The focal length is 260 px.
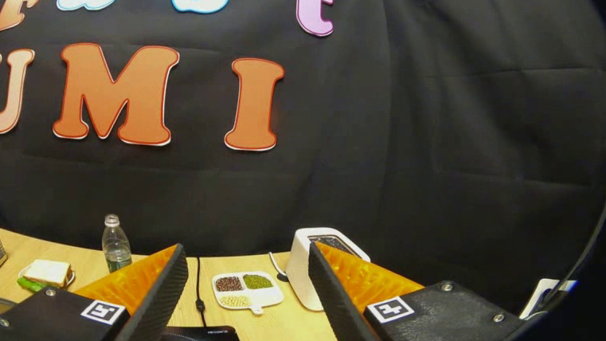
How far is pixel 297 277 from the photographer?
1.817 feet

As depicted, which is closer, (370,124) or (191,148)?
(191,148)

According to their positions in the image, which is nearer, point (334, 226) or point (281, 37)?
point (281, 37)

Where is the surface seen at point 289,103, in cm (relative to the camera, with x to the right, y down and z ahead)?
(-3.6, -22.0, 72.9)

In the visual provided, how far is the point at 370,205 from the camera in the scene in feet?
3.253

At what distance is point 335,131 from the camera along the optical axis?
32.63 inches

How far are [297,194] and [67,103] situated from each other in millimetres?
745

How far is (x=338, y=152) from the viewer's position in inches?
33.65

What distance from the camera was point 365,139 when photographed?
0.903m

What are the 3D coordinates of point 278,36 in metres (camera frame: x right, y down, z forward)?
(-0.057, -0.449, 0.664)

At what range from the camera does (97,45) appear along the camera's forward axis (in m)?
0.421

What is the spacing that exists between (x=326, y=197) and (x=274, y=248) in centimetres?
26.1

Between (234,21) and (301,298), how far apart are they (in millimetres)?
824

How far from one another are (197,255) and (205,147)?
38.3 cm

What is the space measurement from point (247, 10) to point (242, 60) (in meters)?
0.186

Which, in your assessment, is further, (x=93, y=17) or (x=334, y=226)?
(x=334, y=226)

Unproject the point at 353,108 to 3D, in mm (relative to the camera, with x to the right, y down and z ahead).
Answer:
(181, -232, 847)

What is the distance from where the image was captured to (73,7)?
1.120 feet

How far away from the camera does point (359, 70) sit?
83.0cm

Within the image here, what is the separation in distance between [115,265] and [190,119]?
45.4cm

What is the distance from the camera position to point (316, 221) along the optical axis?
0.879 metres
